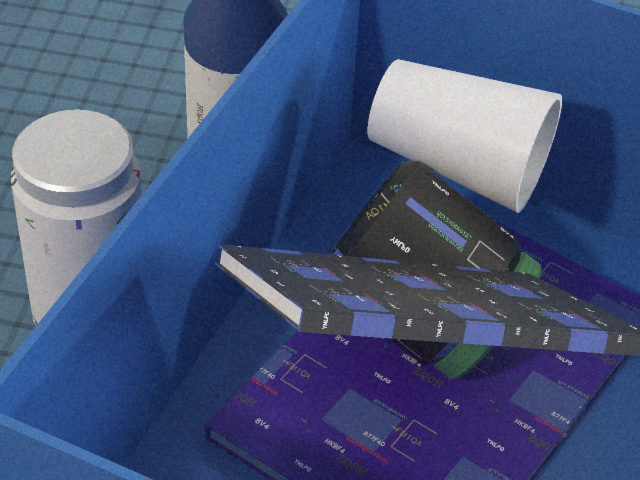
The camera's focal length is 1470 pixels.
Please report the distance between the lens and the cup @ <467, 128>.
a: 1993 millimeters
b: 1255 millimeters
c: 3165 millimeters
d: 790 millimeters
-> d
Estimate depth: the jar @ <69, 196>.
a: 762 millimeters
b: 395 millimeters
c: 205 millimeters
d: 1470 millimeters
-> a
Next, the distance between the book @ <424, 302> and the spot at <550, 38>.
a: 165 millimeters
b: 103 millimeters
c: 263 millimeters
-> c
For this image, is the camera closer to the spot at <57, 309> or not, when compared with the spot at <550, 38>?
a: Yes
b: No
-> a
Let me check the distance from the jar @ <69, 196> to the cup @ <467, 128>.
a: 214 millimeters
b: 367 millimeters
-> a
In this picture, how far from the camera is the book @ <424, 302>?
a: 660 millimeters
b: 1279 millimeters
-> a
